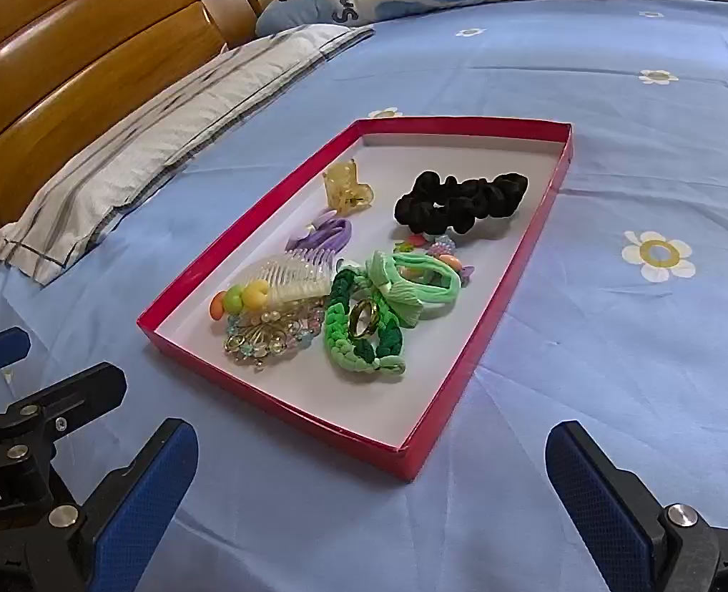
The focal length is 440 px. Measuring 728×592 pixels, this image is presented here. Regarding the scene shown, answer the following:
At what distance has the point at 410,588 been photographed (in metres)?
0.139

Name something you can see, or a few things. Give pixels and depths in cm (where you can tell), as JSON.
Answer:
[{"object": "clear comb", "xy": [299, 273]}, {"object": "striped pillow", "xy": [188, 122], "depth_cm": 60.1}, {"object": "black scrunchie", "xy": [459, 201], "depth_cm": 26.4}, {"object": "red tray", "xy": [457, 365], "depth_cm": 18.2}, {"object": "wooden headboard", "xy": [72, 44], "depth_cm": 70.4}, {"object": "gold beaded brooch", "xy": [262, 341], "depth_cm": 25.6}]

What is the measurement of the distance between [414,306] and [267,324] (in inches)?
3.60

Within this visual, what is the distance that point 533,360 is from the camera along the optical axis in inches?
7.84

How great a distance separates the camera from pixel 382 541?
0.157m

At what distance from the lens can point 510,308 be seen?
8.94 inches

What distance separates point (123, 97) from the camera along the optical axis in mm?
828

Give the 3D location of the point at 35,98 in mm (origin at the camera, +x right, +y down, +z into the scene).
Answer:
(-704, -423, 677)

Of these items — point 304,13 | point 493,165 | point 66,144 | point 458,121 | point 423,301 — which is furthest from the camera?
point 304,13

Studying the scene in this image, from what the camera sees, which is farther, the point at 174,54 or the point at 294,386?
the point at 174,54

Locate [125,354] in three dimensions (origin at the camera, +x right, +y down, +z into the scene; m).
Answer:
(-0.182, 0.044, 0.299)

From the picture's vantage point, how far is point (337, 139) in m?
0.402

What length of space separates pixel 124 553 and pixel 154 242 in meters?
0.415

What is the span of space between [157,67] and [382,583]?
3.623 feet

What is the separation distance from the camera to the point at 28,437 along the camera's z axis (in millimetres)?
107

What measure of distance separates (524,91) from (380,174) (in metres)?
0.199

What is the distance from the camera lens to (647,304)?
19.7cm

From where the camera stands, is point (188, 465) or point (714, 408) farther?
point (714, 408)
